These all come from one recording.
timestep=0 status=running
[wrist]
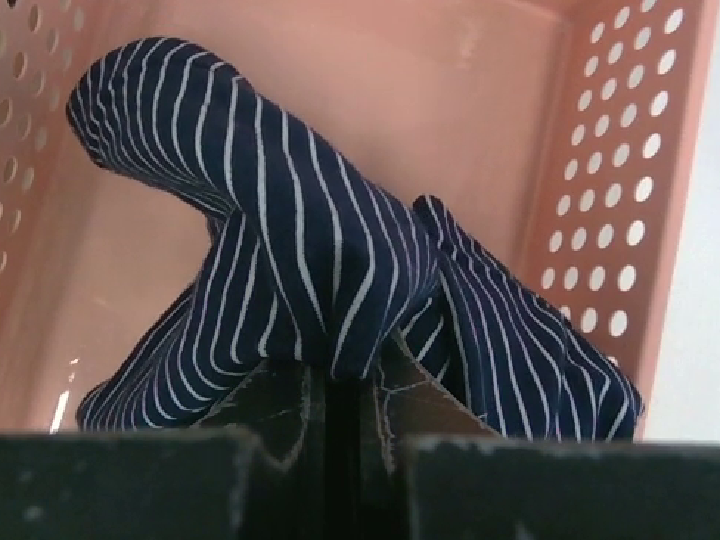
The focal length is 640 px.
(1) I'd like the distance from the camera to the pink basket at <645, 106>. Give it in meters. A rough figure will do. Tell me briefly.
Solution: The depth is 0.22 meters.
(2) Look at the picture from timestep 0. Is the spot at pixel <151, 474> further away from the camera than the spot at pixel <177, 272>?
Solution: Nope
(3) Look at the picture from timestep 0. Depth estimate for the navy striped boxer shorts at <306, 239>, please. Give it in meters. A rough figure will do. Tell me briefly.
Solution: Somewhere near 0.12 meters.
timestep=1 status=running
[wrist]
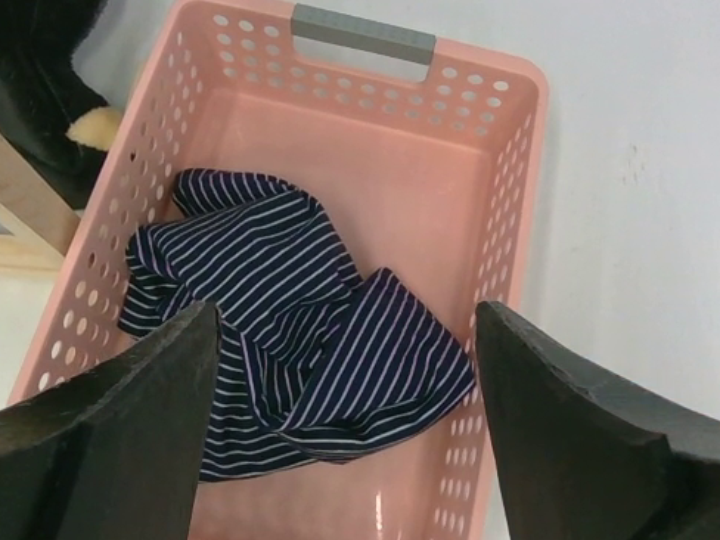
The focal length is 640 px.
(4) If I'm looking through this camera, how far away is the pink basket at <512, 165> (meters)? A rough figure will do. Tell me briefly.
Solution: About 0.36 meters from the camera.
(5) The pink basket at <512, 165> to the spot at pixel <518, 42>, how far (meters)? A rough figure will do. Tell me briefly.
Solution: 0.14 meters
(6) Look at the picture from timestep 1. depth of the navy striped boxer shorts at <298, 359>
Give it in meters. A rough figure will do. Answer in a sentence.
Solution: The camera is 0.32 meters from the navy striped boxer shorts at <298, 359>.
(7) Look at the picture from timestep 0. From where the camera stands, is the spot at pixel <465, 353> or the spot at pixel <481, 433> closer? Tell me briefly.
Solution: The spot at pixel <481, 433>, it seems.
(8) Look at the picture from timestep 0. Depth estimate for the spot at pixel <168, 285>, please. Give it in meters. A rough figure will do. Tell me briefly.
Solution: The spot at pixel <168, 285> sits about 0.24 meters away.
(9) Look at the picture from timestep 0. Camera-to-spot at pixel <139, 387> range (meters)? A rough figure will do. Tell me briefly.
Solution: Its depth is about 0.13 meters.
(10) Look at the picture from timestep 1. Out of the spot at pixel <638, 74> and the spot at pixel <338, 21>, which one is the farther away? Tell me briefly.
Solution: The farther one is the spot at pixel <638, 74>.
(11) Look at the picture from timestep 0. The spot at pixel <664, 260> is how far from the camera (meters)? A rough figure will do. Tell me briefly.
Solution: 0.19 meters.
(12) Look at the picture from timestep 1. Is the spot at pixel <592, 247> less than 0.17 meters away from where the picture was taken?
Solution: Nope
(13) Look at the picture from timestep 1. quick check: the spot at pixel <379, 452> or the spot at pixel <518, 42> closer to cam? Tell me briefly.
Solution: Looks like the spot at pixel <379, 452>.
